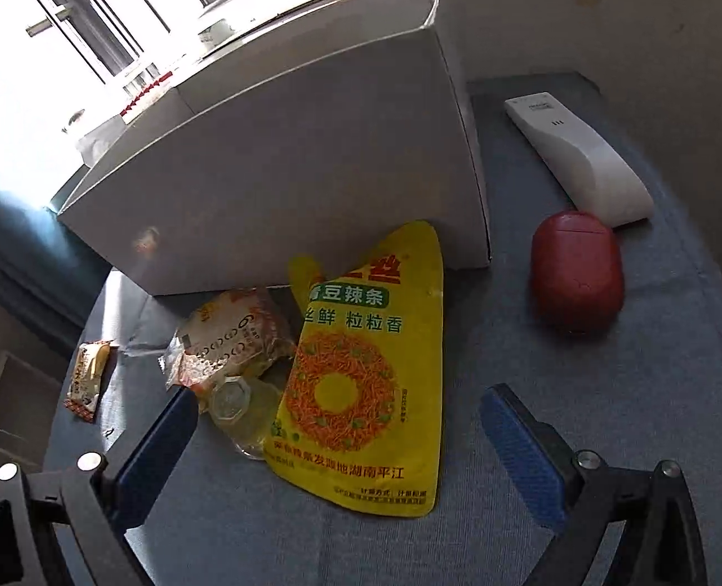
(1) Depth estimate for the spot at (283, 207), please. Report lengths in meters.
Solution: 0.148 m
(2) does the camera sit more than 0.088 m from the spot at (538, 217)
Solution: yep
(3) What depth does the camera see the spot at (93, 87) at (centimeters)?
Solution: 58.3 cm
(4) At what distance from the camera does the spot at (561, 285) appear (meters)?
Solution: 0.125 m
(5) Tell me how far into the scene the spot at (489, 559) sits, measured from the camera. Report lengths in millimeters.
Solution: 97 mm
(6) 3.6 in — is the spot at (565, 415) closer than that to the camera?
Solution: nope
